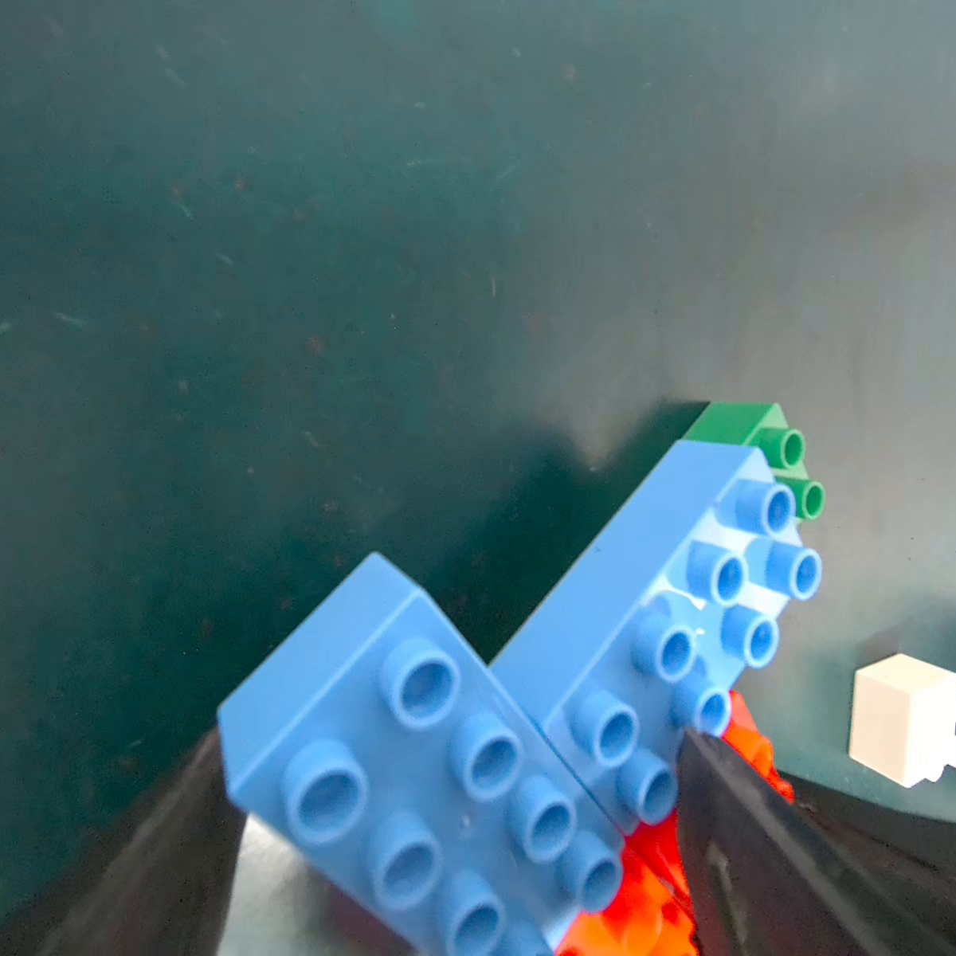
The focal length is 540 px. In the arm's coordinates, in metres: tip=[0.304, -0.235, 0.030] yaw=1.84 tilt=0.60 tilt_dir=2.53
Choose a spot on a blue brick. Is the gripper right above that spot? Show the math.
Blue brick: at (388, 758)
Going straight down, the gripper lands at: (465, 768)
Gap right in the image ≈ -0.019 m
Gap up in the image ≈ 0.017 m
Image right, in the arm's axes = (cos(yaw), sin(yaw)) = (cos(1.84), sin(1.84)) = (-0.266, 0.964)
Image up, in the arm's axes = (-sin(yaw), cos(yaw)) = (-0.964, -0.266)
Move = gap right * image right + gap up * image up = -0.019 * (-0.266, 0.964) + 0.017 * (-0.964, -0.266) = (-0.011, -0.023) m
New position = tip + move = (0.304, -0.235) + (-0.011, -0.023) = (0.293, -0.258) m
Distance to move = sqrt((-0.011)^2 + (-0.023)^2) = 0.025 m
Lined up (within 0.02 m)? 0.025 >= 0.02, so no
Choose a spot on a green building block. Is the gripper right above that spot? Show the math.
Green building block: at (734, 423)
Going straight down, the gripper lands at: (465, 768)
Gap right in the image ≈ 0.082 m
Gap up in the image ≈ 0.056 m
Image right, in the arm's axes = (cos(yaw), sin(yaw)) = (cos(1.84), sin(1.84)) = (-0.266, 0.964)
Image up, in the arm's axes = (-sin(yaw), cos(yaw)) = (-0.964, -0.266)
Move = gap right * image right + gap up * image up = 0.082 * (-0.266, 0.964) + 0.056 * (-0.964, -0.266) = (-0.076, 0.064) m
New position = tip + move = (0.304, -0.235) + (-0.076, 0.064) = (0.228, -0.171) m
Distance to move = sqrt((-0.076)^2 + 0.064^2) = 0.099 m
Lined up (within 0.02 m)? 0.099 >= 0.02, so no
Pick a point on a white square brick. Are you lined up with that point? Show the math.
White square brick: at (909, 699)
Going straight down, the gripper lands at: (465, 768)
Gap right in the image ≈ 0.172 m
Gap up in the image ≈ -0.033 m, after correcting for the viewing angle (in raw pixels, the point is above the landing spot)
Image right, in the arm's axes = (cos(yaw), sin(yaw)) = (cos(1.84), sin(1.84)) = (-0.266, 0.964)
Image up, in the arm's axes = (-sin(yaw), cos(yaw)) = (-0.964, -0.266)
Move = gap right * image right + gap up * image up = 0.172 * (-0.266, 0.964) + (-0.033) * (-0.964, -0.266) = (-0.014, 0.175) m
New position = tip + move = (0.304, -0.235) + (-0.014, 0.175) = (0.290, -0.060) m
Distance to move = sqrt((-0.014)^2 + 0.175^2) = 0.176 m
Lined up (within 0.02 m)? 0.176 >= 0.02, so no
